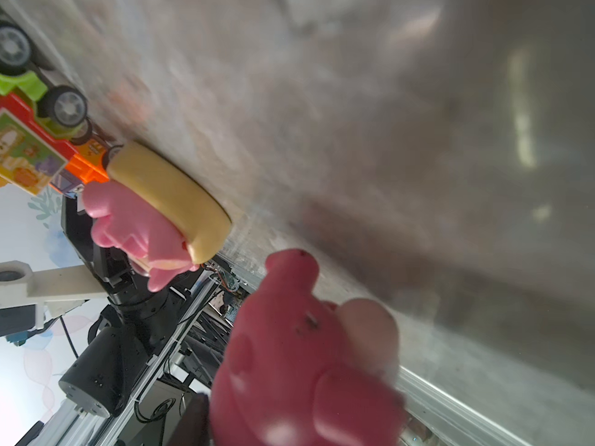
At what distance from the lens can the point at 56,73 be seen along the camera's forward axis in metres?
0.098

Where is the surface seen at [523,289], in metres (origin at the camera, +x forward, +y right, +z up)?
(0.043, 0.029, -0.008)

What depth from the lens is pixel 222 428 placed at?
6.9 cm

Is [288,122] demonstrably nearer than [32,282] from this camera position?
Yes

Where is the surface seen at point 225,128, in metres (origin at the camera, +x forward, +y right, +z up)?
(0.055, -0.013, 0.016)

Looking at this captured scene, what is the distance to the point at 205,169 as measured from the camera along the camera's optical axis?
88mm

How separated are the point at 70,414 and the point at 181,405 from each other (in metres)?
0.541

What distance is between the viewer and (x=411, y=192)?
0.040 m

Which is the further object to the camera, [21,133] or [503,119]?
[21,133]

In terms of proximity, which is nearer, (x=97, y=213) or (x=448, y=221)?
(x=448, y=221)

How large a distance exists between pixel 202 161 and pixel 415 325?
74mm

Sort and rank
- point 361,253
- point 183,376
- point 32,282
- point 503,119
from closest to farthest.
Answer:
1. point 503,119
2. point 361,253
3. point 32,282
4. point 183,376

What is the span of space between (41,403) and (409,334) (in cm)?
88.9

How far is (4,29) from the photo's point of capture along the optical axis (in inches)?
3.06

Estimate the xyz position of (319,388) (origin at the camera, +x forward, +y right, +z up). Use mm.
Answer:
(61, 4, -31)

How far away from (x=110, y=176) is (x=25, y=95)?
0.033m

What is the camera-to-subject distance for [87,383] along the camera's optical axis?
0.251 m

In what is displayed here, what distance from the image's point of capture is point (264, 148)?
2.10 inches

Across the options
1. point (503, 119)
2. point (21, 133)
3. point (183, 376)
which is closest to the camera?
point (503, 119)

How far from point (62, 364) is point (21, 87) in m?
0.806

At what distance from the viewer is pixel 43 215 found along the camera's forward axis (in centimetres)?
60.5

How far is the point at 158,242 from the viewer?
4.20 inches

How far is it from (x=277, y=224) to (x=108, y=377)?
10.96 inches
